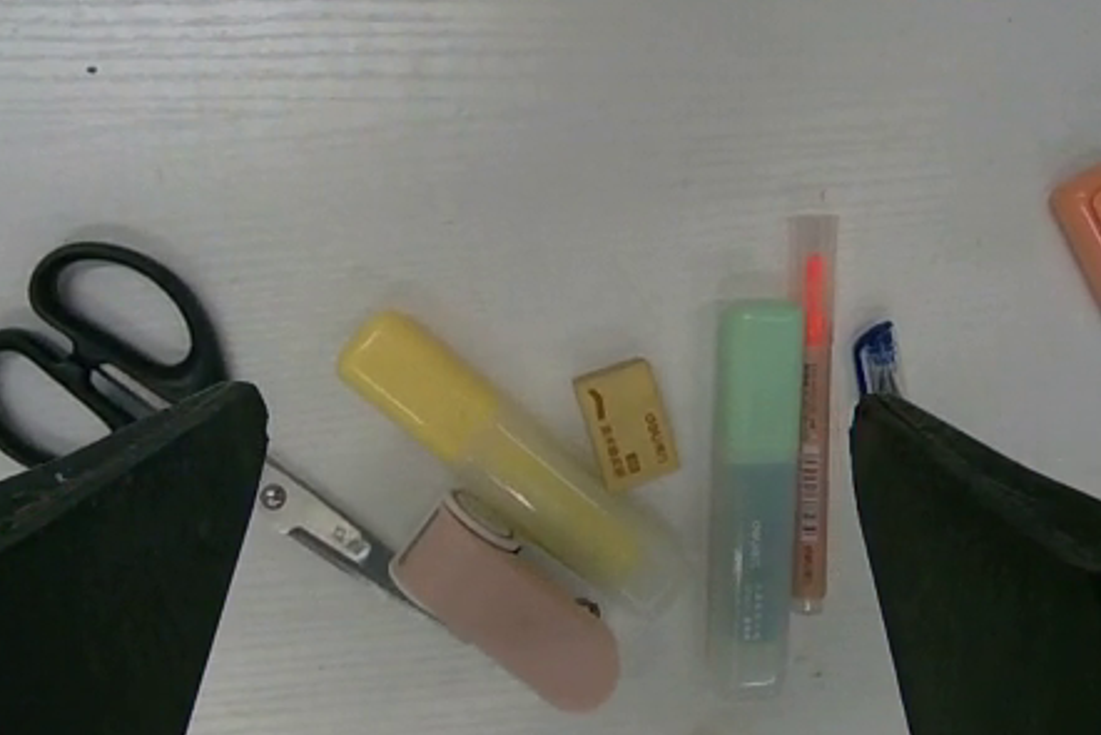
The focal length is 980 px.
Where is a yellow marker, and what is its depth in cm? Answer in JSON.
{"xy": [394, 362], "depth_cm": 25.9}
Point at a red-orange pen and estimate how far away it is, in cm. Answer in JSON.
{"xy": [810, 230], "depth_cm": 28.7}
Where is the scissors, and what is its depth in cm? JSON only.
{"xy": [103, 369], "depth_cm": 26.0}
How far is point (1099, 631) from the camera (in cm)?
7.8
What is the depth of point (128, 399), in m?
0.26
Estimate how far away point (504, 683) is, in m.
0.28
